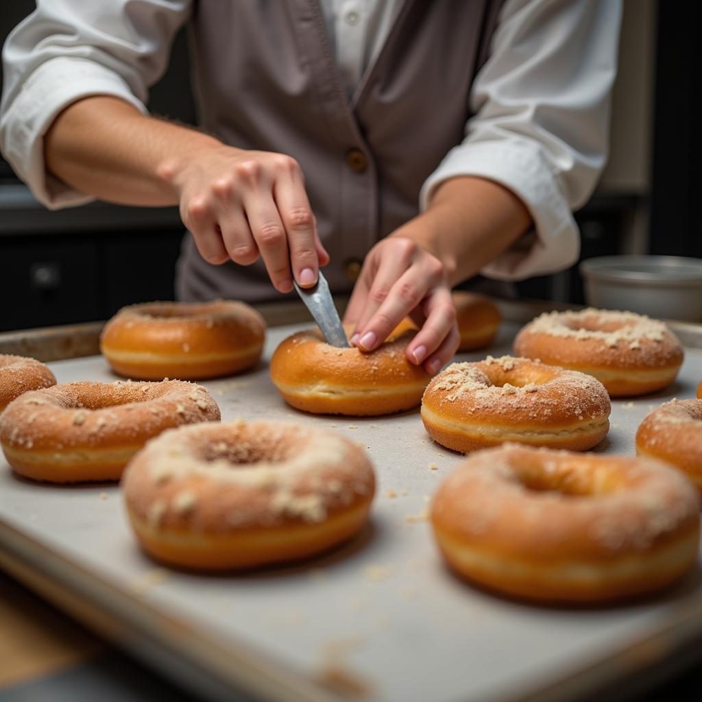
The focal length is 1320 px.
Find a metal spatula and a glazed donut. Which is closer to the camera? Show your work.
Metal spatula: pixel (323, 312), depth ≈ 72.3 cm
Glazed donut: pixel (246, 494), depth ≈ 51.8 cm
Depths: 51.8 < 72.3
Closer to the camera: glazed donut
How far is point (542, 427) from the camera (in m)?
0.64
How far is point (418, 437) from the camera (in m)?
0.68
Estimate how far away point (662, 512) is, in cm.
50.7
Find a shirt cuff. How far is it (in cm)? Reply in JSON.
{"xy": [534, 196], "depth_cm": 84.3}
